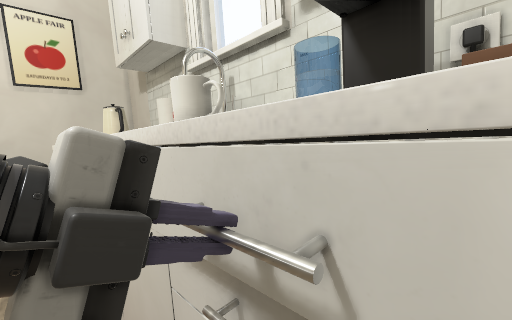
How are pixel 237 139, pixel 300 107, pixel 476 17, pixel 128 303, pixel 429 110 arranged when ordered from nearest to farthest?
pixel 429 110 → pixel 300 107 → pixel 237 139 → pixel 476 17 → pixel 128 303

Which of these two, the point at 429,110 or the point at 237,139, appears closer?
the point at 429,110

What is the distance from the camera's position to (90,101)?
1956 mm

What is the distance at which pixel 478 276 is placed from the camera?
0.379 feet

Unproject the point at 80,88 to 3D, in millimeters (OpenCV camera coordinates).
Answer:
(-1383, -563, 1896)

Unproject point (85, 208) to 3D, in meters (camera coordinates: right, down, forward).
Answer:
(-0.084, 0.024, 0.119)

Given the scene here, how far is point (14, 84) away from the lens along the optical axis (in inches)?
64.55

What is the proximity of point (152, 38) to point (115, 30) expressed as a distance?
0.57 m

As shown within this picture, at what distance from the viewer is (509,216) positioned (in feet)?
0.35

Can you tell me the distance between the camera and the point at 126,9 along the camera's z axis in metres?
1.42

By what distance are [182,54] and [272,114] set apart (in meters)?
1.46

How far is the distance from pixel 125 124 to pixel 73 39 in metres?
0.95

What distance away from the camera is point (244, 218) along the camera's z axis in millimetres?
236

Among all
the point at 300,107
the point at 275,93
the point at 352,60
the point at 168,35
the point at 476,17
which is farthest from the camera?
the point at 168,35

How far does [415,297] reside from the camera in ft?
0.45

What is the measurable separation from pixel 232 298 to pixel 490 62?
1.184ft

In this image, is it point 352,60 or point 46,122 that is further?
point 46,122

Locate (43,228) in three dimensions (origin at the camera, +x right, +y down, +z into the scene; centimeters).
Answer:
(-9.6, 3.1, 10.9)

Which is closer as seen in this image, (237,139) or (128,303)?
(237,139)

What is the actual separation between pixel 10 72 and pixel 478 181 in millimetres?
2413

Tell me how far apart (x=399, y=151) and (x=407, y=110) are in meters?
0.02

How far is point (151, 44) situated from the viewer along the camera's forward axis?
4.329ft

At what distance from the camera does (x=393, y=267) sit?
0.14 metres
